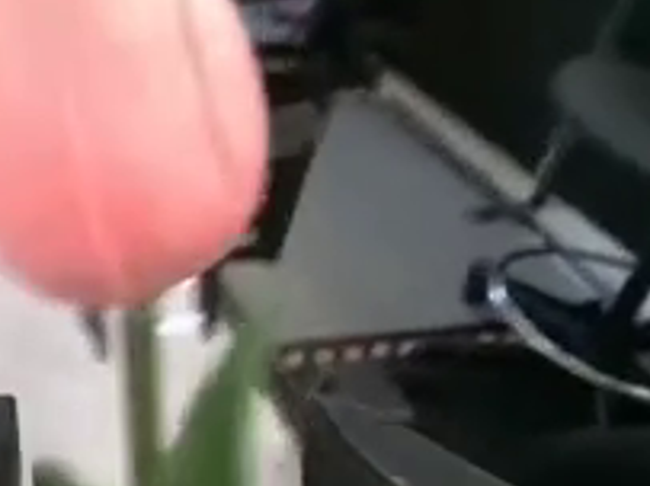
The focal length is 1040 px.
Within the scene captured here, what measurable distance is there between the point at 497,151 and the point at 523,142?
98mm

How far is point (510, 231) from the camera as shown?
2.604 m

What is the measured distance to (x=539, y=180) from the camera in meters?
2.712

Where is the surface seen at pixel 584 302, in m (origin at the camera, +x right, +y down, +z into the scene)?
(0.469, 0.113, 2.128)

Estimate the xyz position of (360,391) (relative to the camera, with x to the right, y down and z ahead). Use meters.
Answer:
(0.052, 0.260, 1.869)

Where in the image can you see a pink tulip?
(97, 65)

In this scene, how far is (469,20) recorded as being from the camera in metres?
2.839

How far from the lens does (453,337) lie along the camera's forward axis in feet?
6.850

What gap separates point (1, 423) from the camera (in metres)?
0.093

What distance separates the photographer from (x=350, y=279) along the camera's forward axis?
2221 mm

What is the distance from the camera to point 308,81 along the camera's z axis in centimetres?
92.8

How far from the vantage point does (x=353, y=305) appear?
214.1 cm
